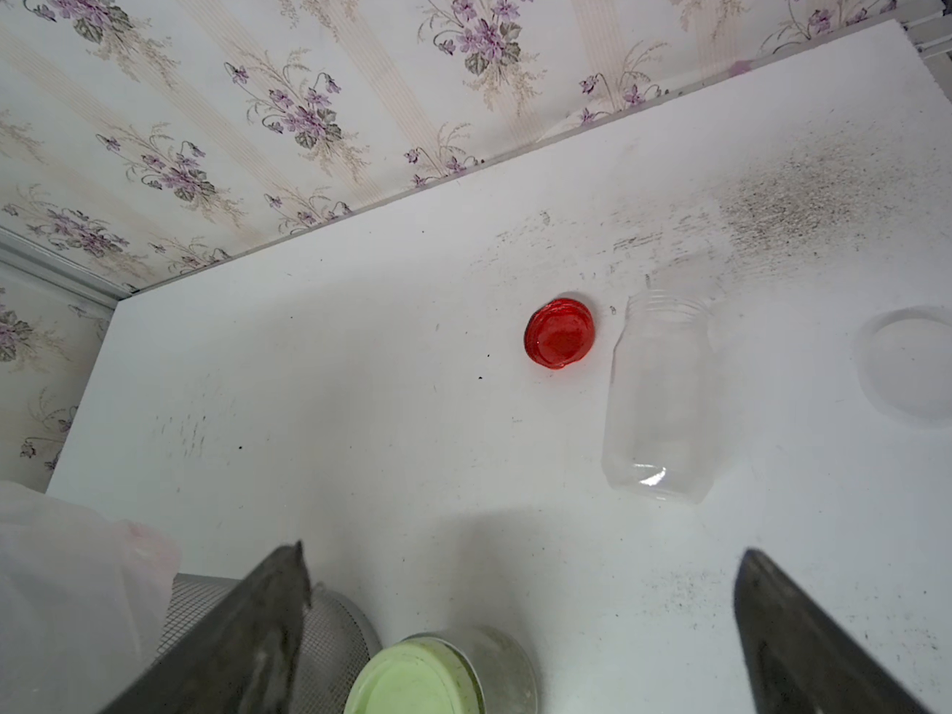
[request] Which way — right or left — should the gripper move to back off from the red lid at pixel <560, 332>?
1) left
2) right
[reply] 1)
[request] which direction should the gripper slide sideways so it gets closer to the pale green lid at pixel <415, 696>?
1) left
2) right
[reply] 1)
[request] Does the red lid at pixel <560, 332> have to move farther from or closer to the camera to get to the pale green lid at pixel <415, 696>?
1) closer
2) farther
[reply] 1)
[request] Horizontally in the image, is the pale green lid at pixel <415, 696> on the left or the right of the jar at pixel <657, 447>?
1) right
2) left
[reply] 2)
